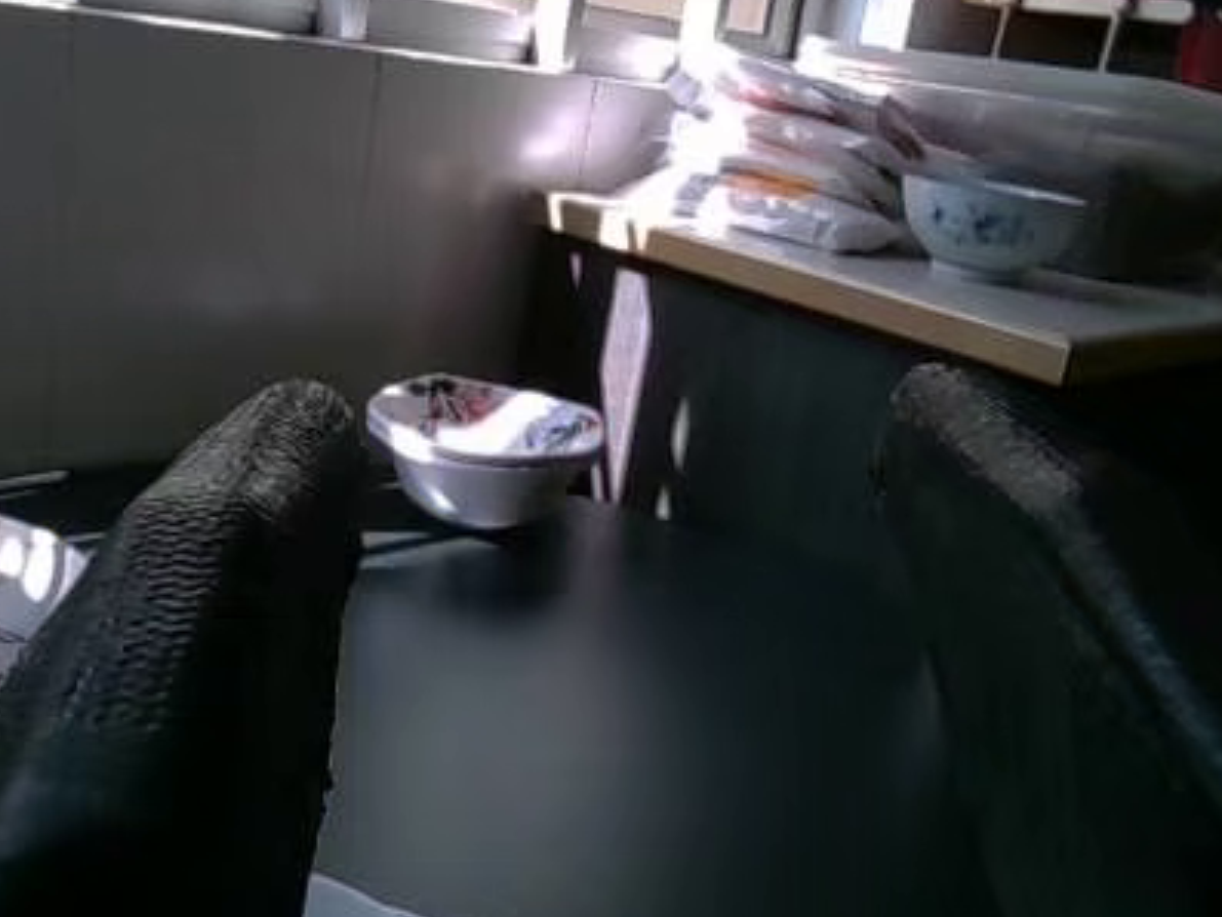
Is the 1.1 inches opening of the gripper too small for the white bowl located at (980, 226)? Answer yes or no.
yes
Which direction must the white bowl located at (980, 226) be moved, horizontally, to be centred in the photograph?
left
